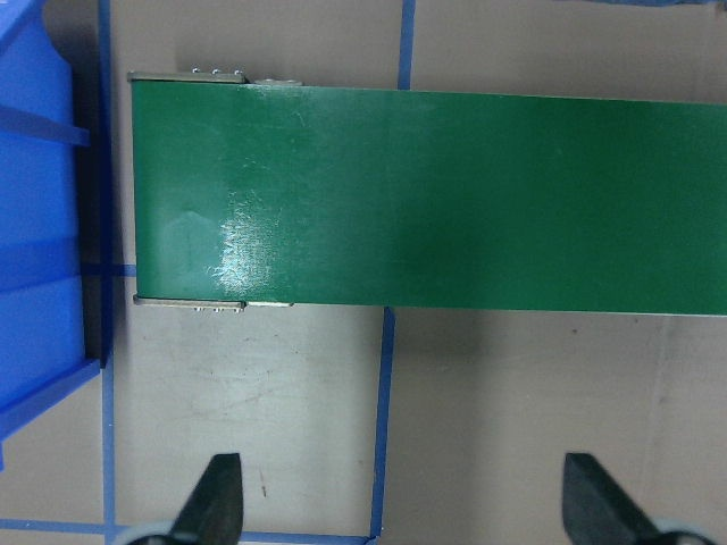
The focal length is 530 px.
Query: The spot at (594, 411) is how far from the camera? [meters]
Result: The depth is 0.462 m.
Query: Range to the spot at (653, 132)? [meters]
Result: Maybe 0.363 m.
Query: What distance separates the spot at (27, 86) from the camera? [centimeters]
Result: Roughly 35.1 cm.
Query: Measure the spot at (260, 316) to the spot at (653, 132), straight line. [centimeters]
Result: I'd say 32.9 cm.
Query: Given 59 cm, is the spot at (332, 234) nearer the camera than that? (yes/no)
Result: yes
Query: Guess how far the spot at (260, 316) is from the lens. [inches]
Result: I'd say 17.6 in.
